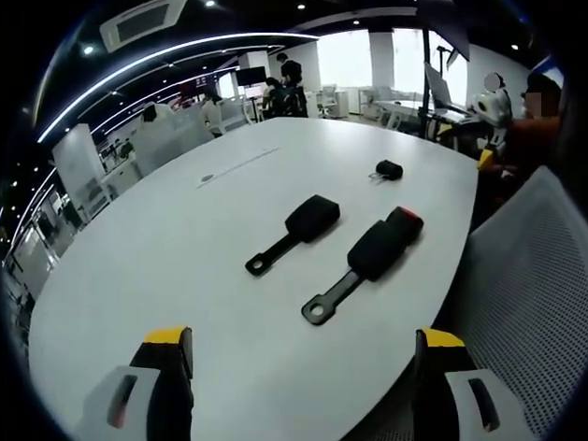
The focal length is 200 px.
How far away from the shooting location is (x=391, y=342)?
16.0 cm

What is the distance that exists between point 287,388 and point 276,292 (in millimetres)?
116

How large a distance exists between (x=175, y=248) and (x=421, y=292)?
40.0 centimetres

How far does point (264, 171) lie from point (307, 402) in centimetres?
47.9

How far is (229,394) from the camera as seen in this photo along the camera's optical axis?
0.450 feet

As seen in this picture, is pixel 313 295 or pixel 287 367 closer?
pixel 287 367

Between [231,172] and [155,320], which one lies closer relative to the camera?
[155,320]

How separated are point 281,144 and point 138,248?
0.536 metres

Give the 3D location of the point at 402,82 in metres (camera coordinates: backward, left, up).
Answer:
(-2.727, -2.038, 2.738)

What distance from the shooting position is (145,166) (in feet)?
2.792

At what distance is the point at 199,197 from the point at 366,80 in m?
4.396

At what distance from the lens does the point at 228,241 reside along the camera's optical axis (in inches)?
12.32

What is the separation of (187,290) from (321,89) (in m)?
4.825

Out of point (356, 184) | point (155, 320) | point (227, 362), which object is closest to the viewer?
point (227, 362)

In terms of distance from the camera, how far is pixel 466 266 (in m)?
0.195

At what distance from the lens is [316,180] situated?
0.420m

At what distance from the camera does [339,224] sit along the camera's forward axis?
1.004 feet

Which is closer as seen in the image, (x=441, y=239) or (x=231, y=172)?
(x=441, y=239)

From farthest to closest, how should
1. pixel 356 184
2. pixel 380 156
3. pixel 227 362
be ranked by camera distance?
pixel 380 156, pixel 356 184, pixel 227 362

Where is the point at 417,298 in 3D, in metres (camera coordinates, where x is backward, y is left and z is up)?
(-0.190, -0.147, -0.091)

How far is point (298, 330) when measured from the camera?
19.1cm

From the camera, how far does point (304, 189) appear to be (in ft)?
1.310

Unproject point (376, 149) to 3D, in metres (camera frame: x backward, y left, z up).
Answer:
(-0.525, -0.240, 0.213)
